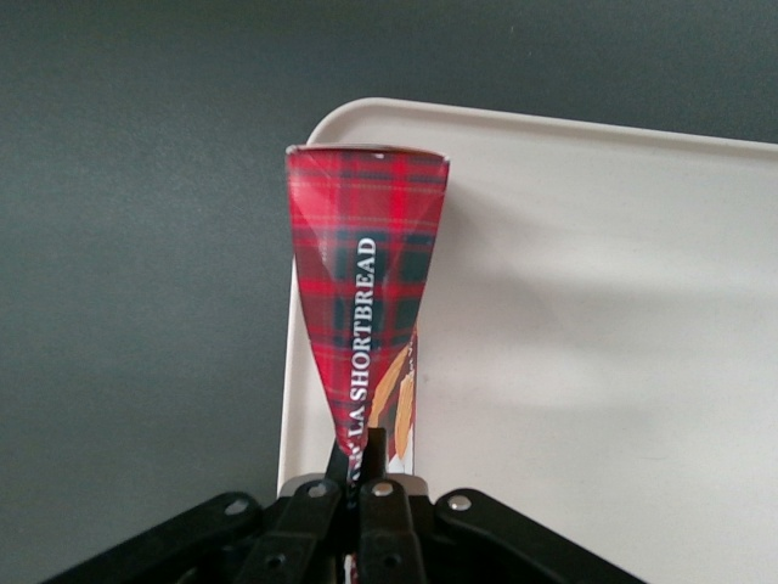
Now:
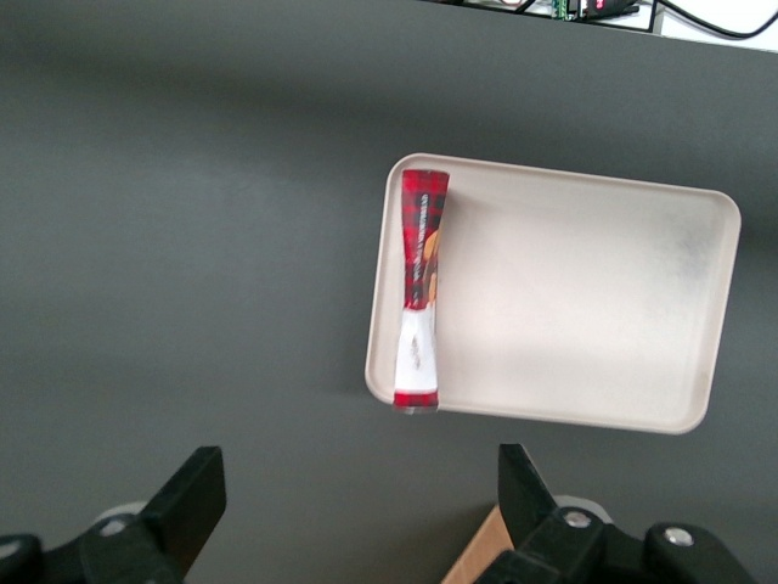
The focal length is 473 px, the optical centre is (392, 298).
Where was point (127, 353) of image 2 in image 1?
out of view
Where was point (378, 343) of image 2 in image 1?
hidden
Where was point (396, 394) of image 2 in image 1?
out of view
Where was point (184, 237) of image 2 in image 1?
out of view
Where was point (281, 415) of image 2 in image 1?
out of view
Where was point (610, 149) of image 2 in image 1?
out of view
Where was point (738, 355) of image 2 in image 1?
out of view
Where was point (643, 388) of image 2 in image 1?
out of view
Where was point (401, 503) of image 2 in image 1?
out of view
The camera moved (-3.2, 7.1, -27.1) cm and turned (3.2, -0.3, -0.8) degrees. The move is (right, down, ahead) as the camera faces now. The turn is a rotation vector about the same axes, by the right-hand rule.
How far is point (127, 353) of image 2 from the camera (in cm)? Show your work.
Match in image 1: out of view, so can't triangulate
Estimated depth ≈ 51.4 cm
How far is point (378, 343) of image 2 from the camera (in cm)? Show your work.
Match in image 1: hidden, so can't triangulate
Estimated depth ≈ 51.1 cm
